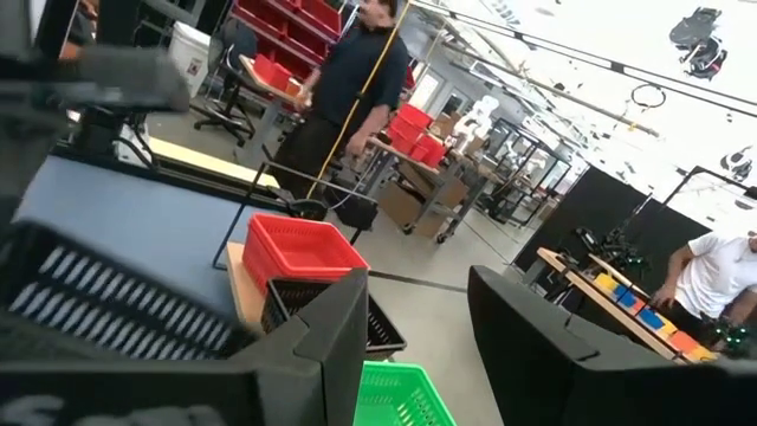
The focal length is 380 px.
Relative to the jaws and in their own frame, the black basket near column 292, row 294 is 111 mm left, 182 mm down and 282 mm forward.
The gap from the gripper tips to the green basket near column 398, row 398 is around 368 mm.
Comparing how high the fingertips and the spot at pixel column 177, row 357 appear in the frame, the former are higher.
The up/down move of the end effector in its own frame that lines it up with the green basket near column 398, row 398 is 286 mm down.
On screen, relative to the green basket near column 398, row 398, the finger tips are higher.
